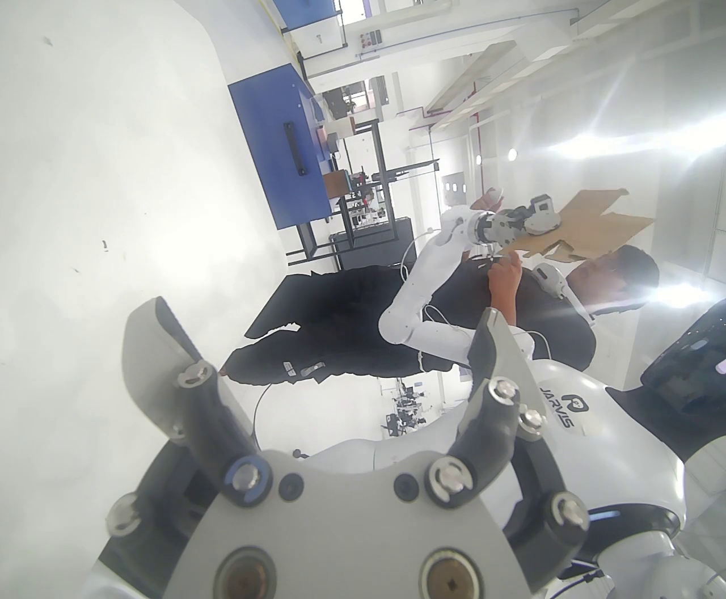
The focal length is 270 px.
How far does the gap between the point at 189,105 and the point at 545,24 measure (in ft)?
22.775

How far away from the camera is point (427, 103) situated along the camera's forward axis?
6541mm

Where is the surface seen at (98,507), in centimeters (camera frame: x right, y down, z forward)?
(-20.7, 17.0, 20.0)

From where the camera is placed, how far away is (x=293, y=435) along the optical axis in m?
2.220

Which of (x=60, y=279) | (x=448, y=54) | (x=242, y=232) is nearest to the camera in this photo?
(x=60, y=279)

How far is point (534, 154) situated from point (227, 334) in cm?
691.8

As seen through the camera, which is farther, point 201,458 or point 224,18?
point 224,18

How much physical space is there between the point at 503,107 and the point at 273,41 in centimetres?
498.6

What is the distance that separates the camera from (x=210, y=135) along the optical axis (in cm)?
50.9

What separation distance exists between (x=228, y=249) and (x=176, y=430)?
1.560 feet

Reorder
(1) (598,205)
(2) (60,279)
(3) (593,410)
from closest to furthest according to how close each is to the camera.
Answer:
(2) (60,279)
(3) (593,410)
(1) (598,205)

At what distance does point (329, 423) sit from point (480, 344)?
3376mm

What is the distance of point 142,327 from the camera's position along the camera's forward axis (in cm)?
7.9

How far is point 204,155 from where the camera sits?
0.475m

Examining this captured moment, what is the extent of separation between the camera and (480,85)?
5982 mm

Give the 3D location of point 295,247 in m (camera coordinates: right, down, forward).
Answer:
(-0.578, -0.529, 2.775)

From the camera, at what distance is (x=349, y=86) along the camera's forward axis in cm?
610.9

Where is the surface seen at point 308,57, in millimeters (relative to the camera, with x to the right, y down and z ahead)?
(-898, -4875, 5261)

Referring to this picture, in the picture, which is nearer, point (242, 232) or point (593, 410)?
point (593, 410)

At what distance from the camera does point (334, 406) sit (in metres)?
3.498

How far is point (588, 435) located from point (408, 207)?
6.476 metres

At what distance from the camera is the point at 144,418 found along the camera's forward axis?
0.872ft
